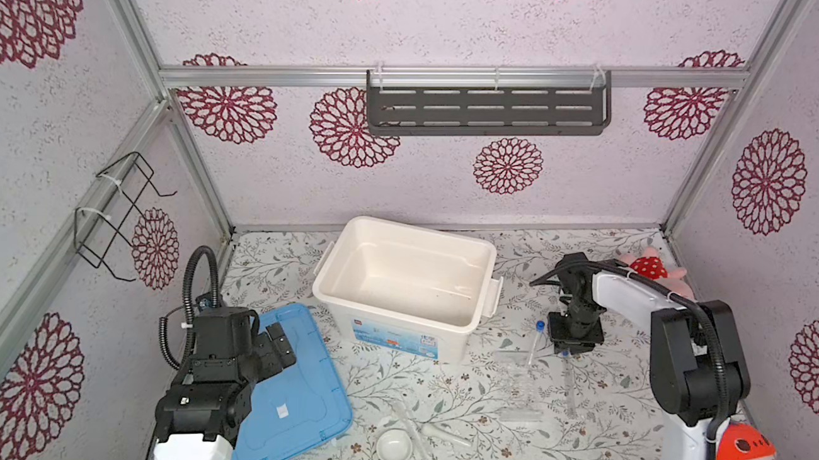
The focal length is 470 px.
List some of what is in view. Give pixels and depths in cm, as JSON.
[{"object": "white plastic storage bin", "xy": [383, 286], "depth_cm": 111.6}, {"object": "white round dish large", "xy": [394, 445], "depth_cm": 86.5}, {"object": "clear glass test tube", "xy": [432, 431], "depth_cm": 88.4}]
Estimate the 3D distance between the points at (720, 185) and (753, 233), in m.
0.16
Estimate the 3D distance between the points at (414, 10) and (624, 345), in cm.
80.1
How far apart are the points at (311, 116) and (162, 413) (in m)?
0.73
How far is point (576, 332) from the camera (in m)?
0.88
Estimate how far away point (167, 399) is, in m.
0.50
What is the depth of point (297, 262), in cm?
116.7
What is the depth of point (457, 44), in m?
0.92
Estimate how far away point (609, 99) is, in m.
0.92
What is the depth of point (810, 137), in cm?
83.1
